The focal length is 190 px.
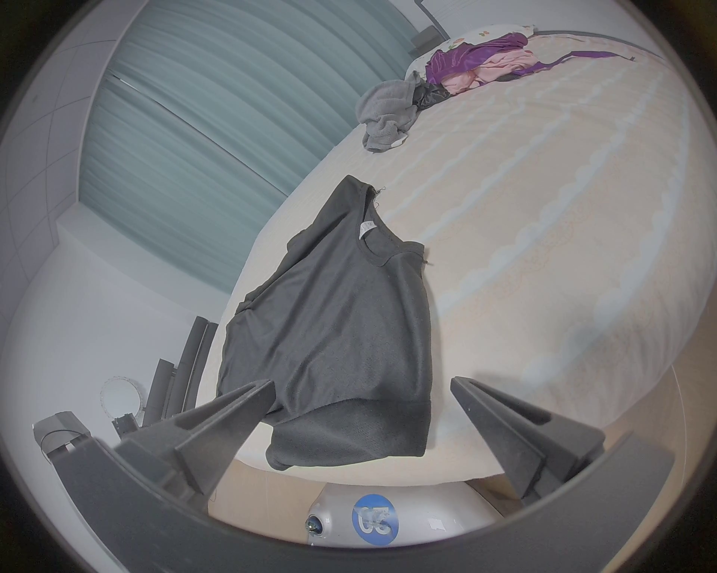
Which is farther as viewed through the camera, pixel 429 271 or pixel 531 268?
pixel 429 271

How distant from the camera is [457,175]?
0.642 feet

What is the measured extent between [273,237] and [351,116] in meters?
1.171

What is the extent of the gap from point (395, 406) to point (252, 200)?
1919 millimetres

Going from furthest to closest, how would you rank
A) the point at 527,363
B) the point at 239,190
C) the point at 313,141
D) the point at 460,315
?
the point at 239,190 → the point at 313,141 → the point at 460,315 → the point at 527,363

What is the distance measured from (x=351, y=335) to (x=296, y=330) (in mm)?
111

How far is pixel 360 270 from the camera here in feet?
0.762

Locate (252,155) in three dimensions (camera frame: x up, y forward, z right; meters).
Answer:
(1.049, 1.249, -0.848)

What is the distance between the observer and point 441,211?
0.619 feet

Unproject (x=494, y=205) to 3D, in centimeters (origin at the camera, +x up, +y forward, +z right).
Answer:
(7.3, 14.5, 12.4)

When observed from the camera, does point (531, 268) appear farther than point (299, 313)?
No

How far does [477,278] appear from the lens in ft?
0.431

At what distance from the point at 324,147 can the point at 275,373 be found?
161.5 cm

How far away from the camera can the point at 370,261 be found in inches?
8.90

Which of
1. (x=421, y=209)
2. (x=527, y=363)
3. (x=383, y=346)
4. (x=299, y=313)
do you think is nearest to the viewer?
(x=527, y=363)

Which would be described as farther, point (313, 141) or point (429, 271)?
point (313, 141)

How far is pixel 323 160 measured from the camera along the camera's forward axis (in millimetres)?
1026

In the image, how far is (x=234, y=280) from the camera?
2219 millimetres

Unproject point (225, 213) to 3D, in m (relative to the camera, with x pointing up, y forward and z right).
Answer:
(0.696, 1.575, -1.274)

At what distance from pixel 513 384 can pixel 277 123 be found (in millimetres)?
1777

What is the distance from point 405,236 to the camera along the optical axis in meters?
0.209

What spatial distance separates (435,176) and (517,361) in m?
0.229

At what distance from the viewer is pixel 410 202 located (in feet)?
0.766
